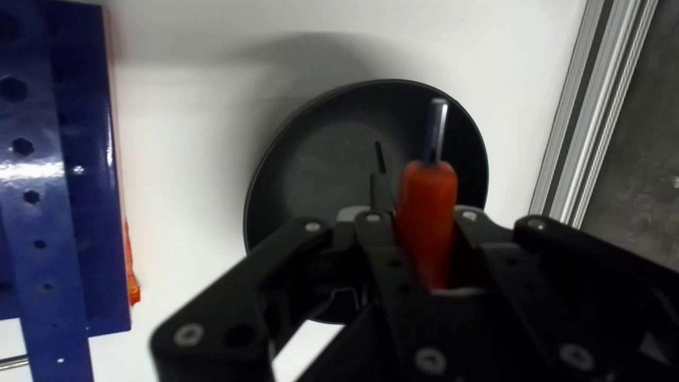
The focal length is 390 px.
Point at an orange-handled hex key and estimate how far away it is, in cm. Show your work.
Position in the image: (427, 187)
Edge pixels: (399, 189), (456, 195)
Apparent span = √((456 - 399)² + (195 - 189)²) = 57 px
True span ≈ 1.8 cm
Depth = focal length × true span / apparent span = 390 × 1.8 / 57 = 12.3 cm
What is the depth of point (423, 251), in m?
0.128
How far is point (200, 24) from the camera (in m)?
0.223
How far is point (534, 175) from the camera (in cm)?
36.7
